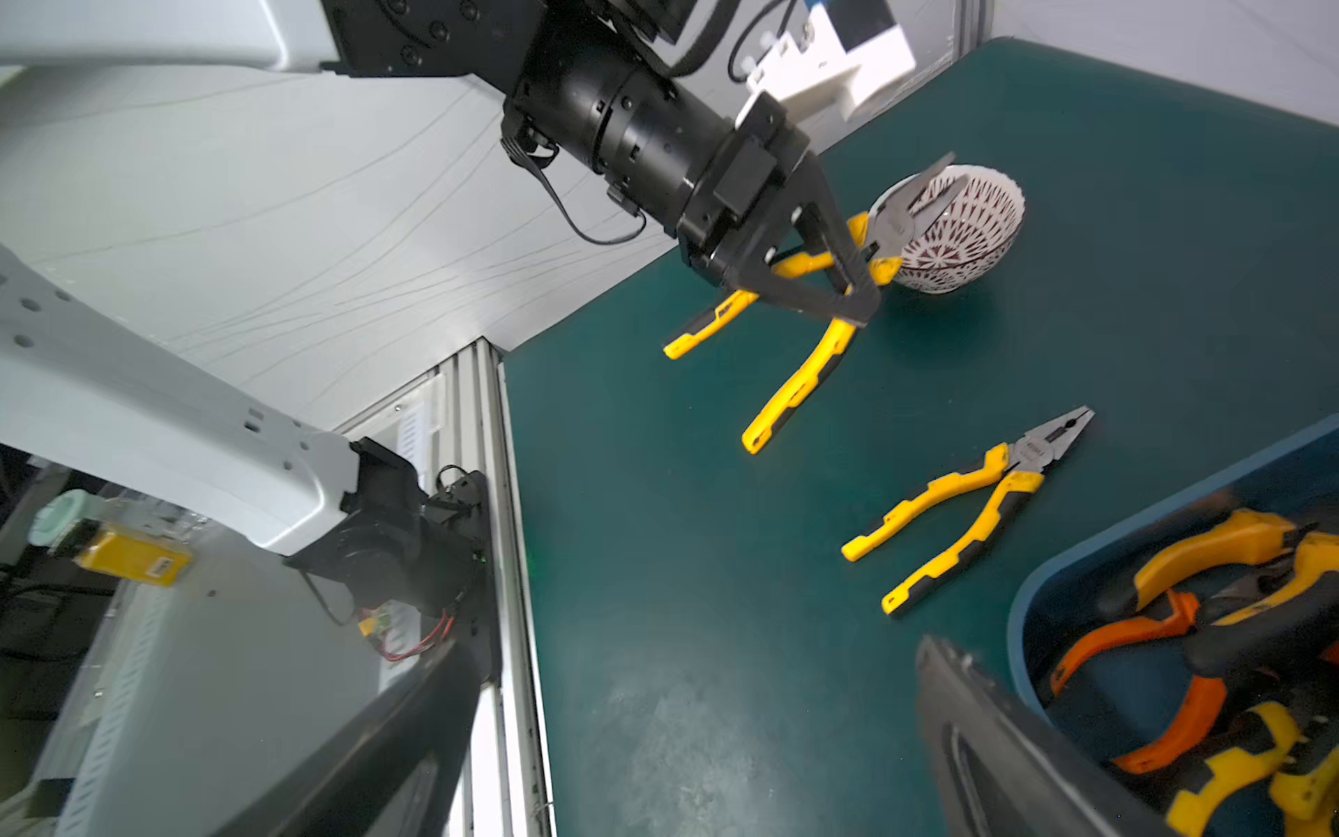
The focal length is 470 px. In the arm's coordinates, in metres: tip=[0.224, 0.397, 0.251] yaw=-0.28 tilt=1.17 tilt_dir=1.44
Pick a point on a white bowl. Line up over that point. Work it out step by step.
White bowl: at (964, 231)
Spot straight below the gripper: (822, 767)
Offset right in the image ≈ 0.179 m
Offset up in the image ≈ 0.333 m
Image right, in the arm's axes = (cos(yaw), sin(yaw)) = (cos(-0.28), sin(-0.28)) = (0.961, -0.276)
Image up, in the arm's axes = (-sin(yaw), cos(yaw)) = (0.276, 0.961)
Move = offset right × image right + offset up × image up = 0.179 × (0.961, -0.276) + 0.333 × (0.276, 0.961) = (0.264, 0.271) m
New position = tip + move = (0.224, 0.397) + (0.264, 0.271) = (0.488, 0.668) m
Length of the move = √(0.264² + 0.271²) = 0.378 m
Already lined up (within 0.02 m)? 0.378 ≥ 0.02, so no
